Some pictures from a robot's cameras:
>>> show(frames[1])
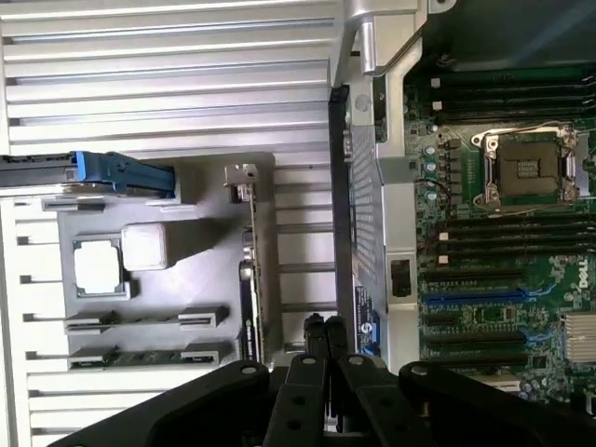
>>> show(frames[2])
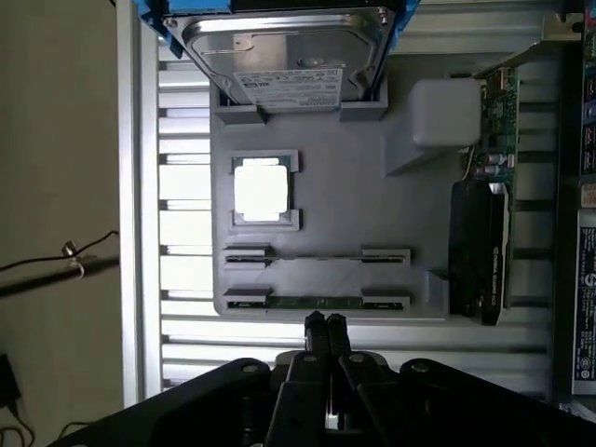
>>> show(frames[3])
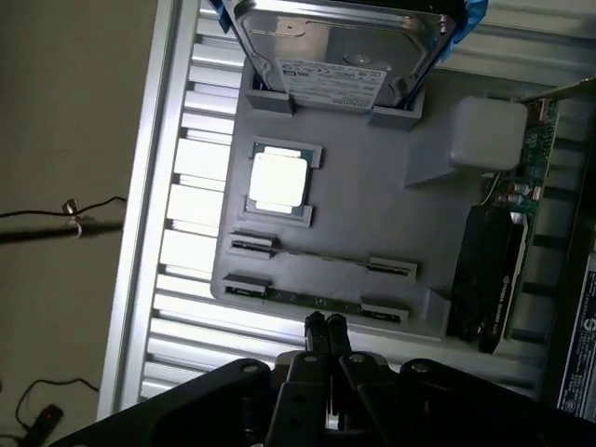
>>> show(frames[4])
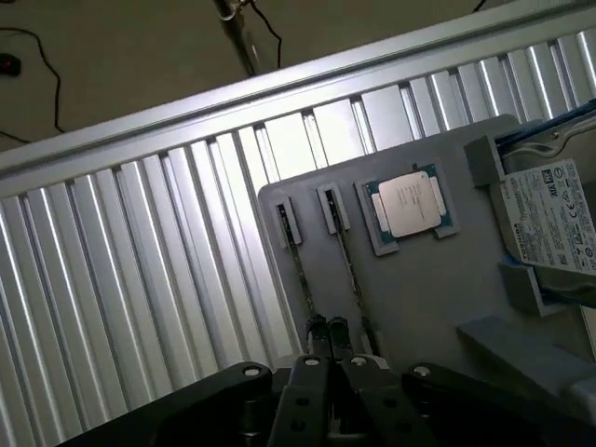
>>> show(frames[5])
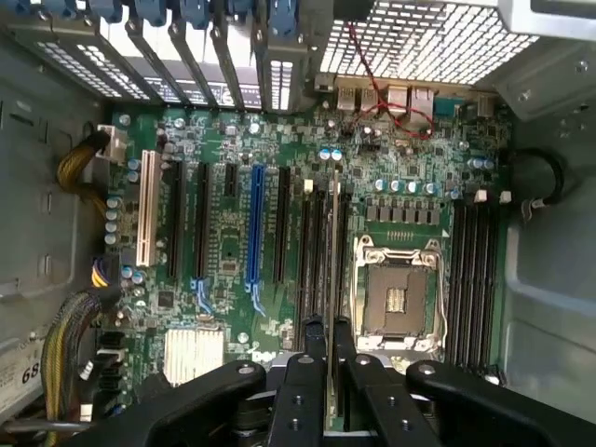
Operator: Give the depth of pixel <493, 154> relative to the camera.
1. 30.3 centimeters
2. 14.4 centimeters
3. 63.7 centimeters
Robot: 1
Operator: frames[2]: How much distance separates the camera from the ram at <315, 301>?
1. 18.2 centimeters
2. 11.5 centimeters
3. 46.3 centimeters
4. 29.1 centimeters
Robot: 4
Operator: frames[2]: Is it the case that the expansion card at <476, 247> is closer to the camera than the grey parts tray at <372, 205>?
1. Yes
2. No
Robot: 1
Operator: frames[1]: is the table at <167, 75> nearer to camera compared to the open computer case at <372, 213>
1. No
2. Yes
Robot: 1
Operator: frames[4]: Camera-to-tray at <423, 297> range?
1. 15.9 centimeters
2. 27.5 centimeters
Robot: 2
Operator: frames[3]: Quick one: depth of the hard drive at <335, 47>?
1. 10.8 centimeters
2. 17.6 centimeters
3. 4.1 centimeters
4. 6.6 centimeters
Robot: 2
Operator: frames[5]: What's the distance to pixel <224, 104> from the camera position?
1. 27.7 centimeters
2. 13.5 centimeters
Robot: 1
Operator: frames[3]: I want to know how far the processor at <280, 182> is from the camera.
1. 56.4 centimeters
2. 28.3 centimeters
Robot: 2
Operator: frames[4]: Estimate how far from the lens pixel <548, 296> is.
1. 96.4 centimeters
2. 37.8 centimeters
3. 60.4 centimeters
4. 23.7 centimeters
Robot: 4
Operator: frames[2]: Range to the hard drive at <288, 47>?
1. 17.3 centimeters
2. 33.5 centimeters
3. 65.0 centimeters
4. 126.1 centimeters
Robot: 1
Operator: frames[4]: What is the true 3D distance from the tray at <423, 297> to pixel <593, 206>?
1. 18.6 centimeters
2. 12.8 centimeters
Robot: 2
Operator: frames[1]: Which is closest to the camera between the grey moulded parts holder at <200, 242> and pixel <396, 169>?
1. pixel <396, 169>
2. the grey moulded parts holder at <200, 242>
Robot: 1
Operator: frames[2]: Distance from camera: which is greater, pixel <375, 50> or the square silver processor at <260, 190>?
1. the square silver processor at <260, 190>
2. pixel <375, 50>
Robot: 1
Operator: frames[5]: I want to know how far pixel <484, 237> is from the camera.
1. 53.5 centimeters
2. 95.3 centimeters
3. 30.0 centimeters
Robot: 3
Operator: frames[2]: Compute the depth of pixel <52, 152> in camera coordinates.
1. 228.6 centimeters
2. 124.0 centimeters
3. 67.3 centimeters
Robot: 2
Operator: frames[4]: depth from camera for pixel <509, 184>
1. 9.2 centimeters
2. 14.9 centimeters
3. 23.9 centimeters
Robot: 3
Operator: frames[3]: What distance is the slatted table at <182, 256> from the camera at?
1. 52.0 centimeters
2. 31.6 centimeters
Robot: 2
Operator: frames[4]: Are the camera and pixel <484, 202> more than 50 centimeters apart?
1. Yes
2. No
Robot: 2
